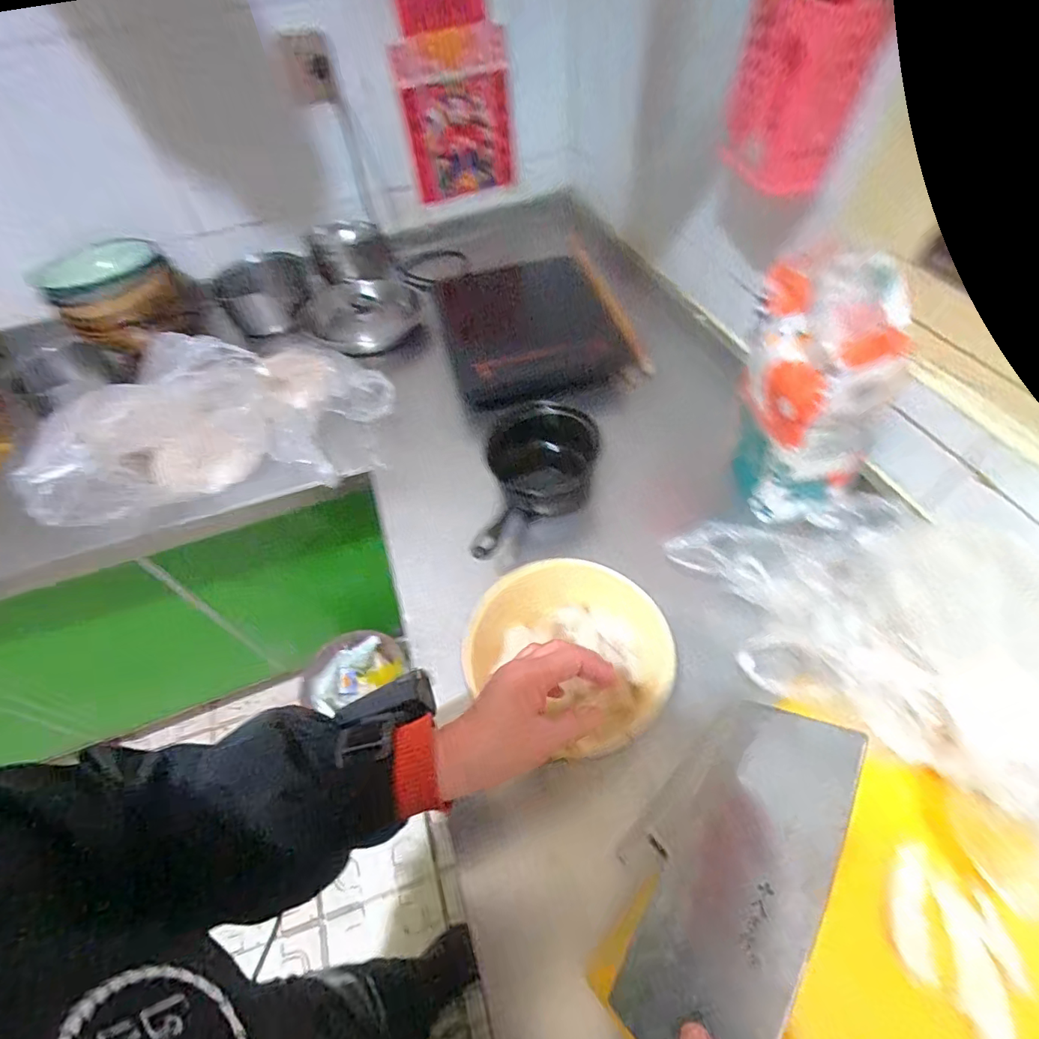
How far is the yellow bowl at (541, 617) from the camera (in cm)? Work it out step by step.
Edges: (461, 659), (677, 659)
Real size ≈ 21.0 cm
Apparent size = 677 - 461 = 216 px
Focal length ≈ 500 px
Distance = focal length × real size / apparent size = 500 × 21.0 / 216 = 48.6 cm
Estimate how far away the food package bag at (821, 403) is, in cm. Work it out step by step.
Edges: (839, 251), (802, 517)
Real size ≈ 28.5 cm
Apparent size = √((839 - 802)² + (517 - 251)²) = 269 px
Distance = focal length × real size / apparent size = 500 × 28.5 / 269 = 53.0 cm
